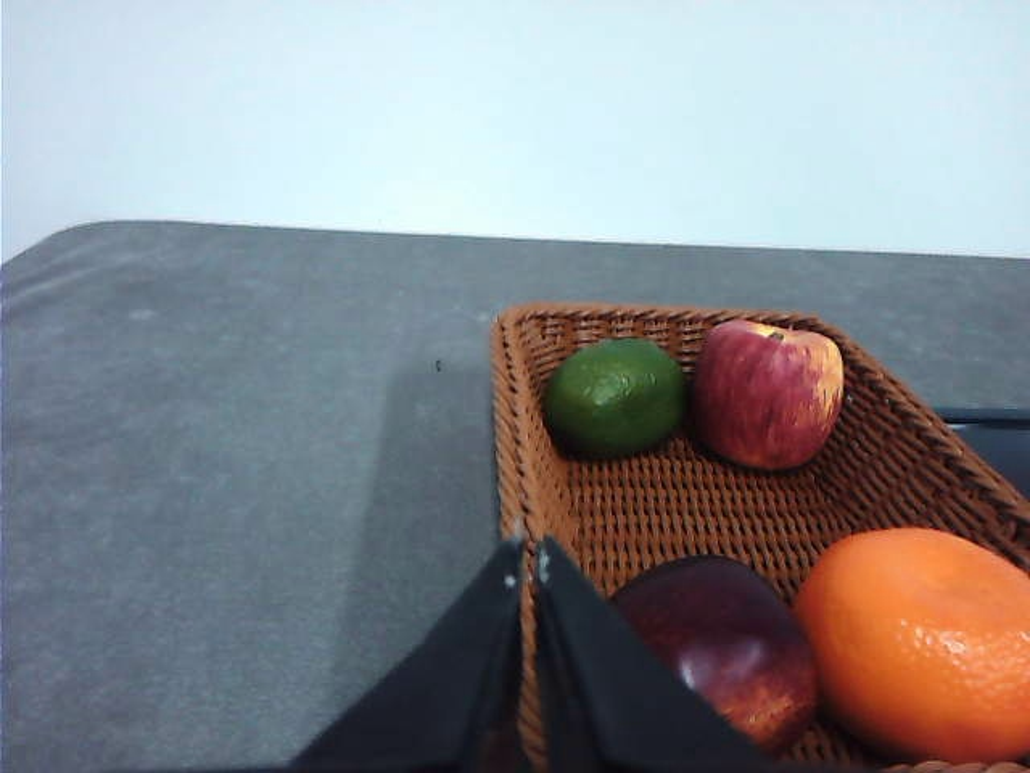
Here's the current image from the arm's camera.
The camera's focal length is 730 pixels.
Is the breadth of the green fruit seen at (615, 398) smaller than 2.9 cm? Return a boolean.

false

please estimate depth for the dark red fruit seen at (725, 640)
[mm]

199 mm

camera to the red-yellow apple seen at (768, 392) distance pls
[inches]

13.2 in

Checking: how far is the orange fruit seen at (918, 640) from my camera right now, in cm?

20.7 cm

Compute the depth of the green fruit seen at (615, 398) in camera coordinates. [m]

0.342 m

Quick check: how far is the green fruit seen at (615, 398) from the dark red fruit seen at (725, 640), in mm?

157 mm

